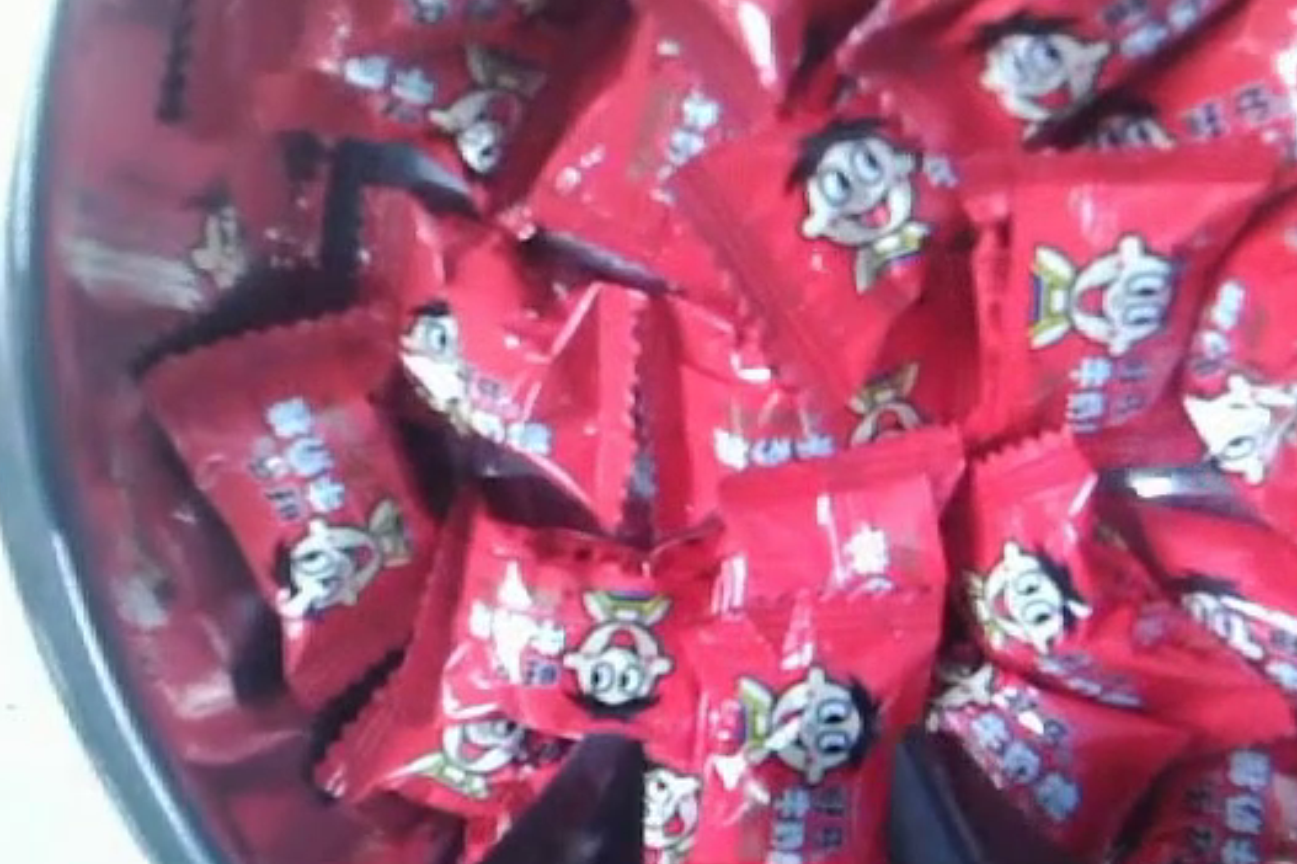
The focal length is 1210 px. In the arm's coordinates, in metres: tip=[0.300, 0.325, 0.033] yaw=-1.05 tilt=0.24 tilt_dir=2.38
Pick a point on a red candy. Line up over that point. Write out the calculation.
Red candy: at (281, 436)
Spot straight below the gripper: (801, 718)
Gap right in the picture ≈ -0.063 m
Gap up in the picture ≈ 0.025 m
Picture right, in the arm's axes = (cos(yaw), sin(yaw)) = (cos(-1.05), sin(-1.05)) = (0.498, -0.867)
Picture up, in the arm's axes = (-sin(yaw), cos(yaw)) = (0.867, 0.498)
Move = gap right · picture right + gap up · picture up = -0.063 · (0.498, -0.867) + 0.025 · (0.867, 0.498) = (-0.010, 0.067) m
Goal = tip + move = (0.300, 0.325) + (-0.010, 0.067) = (0.290, 0.392) m
Length of the move = √((-0.010)² + 0.067²) = 0.068 m
Lined up before moving (within 0.02 m)? 0.068 ≥ 0.02, so no
